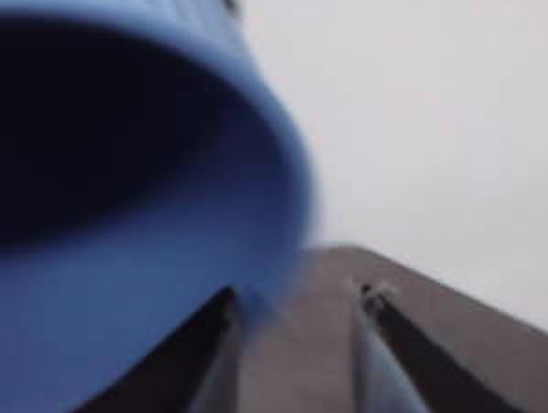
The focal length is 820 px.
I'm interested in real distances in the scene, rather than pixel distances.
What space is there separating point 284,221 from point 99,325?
0.047m

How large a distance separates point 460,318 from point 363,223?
21.1 centimetres

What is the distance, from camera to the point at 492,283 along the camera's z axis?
105.0 cm

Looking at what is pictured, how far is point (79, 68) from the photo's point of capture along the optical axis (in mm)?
210

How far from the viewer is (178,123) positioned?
18.8 cm

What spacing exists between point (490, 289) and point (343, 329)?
0.641 feet

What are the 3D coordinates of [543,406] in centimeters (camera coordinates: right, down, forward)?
(28.7, 21.2, 88.9)

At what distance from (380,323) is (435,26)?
0.918 metres

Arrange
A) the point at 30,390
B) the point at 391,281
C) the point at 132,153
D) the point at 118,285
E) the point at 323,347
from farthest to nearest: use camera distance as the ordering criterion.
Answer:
1. the point at 391,281
2. the point at 323,347
3. the point at 132,153
4. the point at 118,285
5. the point at 30,390

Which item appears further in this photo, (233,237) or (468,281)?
(468,281)

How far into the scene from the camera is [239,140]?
157mm

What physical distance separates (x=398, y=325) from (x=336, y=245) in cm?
114.4

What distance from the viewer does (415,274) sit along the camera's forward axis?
3.838ft

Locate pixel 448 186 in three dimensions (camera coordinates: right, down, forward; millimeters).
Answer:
(225, -26, 1058)

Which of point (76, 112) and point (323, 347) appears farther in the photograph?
point (323, 347)

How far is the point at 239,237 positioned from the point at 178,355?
4.8cm

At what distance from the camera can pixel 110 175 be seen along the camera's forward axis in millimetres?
193

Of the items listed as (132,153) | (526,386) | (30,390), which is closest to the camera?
(30,390)

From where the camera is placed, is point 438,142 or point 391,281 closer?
point 438,142

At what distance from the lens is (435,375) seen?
10.1 centimetres

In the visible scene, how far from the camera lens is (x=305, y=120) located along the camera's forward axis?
1226 millimetres

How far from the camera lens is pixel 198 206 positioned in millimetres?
170

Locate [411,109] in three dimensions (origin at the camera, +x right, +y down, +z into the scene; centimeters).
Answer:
(17.9, -12.6, 106.0)
